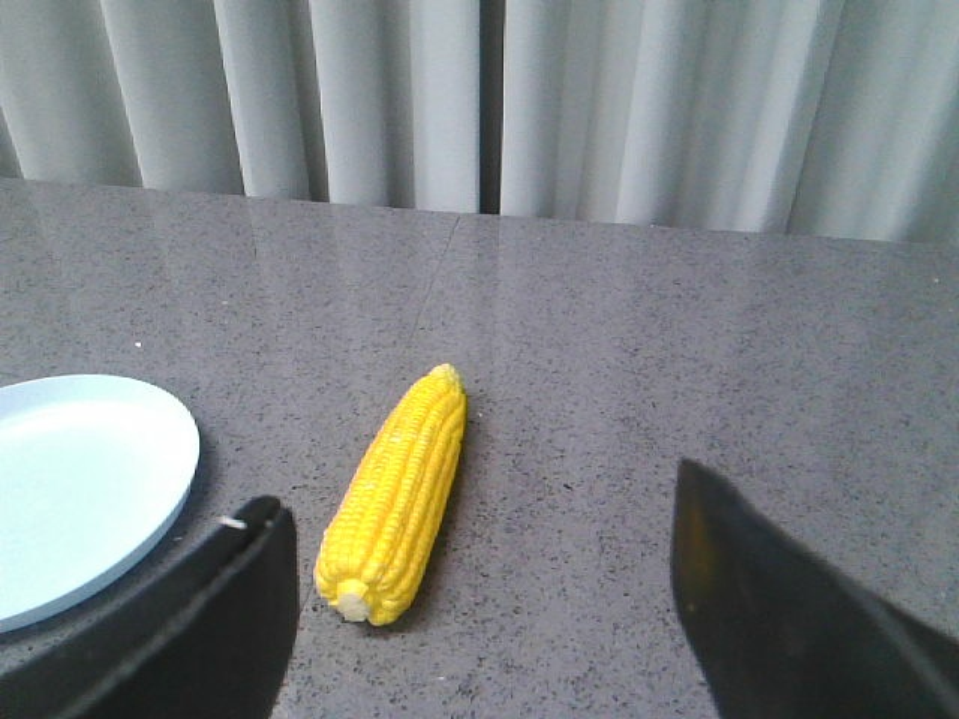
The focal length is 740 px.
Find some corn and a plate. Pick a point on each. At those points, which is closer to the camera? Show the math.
Corn: at (378, 539), depth ~ 33.3 cm
Plate: at (98, 448), depth ~ 44.2 cm
Comparison: 33.3 < 44.2
Closer to the camera: corn
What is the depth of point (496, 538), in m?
0.393
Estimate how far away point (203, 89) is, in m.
0.724
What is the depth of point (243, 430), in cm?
46.1
